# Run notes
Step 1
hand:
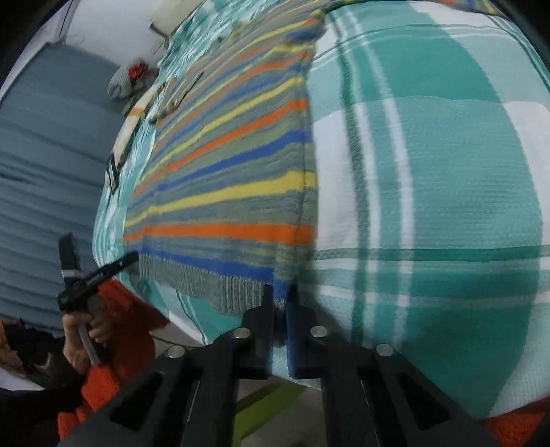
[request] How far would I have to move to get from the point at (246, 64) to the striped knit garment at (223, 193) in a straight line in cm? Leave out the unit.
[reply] 17.1
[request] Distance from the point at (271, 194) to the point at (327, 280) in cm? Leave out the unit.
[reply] 5.8
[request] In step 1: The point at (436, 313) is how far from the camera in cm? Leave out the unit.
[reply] 6.5
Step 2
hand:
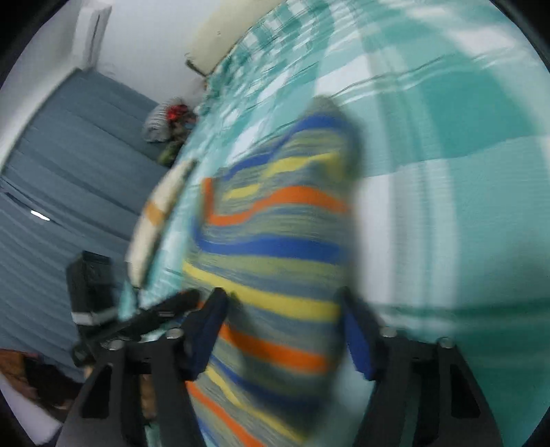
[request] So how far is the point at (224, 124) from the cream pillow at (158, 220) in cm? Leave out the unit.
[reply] 29.5
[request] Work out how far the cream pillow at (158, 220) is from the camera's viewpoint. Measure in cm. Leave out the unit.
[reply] 45.1
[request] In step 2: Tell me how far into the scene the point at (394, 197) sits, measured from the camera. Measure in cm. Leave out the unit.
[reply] 8.3
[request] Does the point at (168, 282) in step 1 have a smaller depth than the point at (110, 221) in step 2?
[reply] Yes.
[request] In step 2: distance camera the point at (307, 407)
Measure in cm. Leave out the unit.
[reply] 7.2
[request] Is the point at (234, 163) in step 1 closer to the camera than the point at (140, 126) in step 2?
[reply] Yes.
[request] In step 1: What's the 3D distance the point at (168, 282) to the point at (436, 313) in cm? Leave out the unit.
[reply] 22.6
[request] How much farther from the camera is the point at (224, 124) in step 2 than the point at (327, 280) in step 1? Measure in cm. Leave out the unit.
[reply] 38.8
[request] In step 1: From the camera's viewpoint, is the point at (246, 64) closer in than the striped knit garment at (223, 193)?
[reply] No.
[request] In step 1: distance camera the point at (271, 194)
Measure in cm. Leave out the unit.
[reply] 12.0
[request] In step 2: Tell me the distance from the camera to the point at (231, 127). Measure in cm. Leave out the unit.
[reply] 38.7
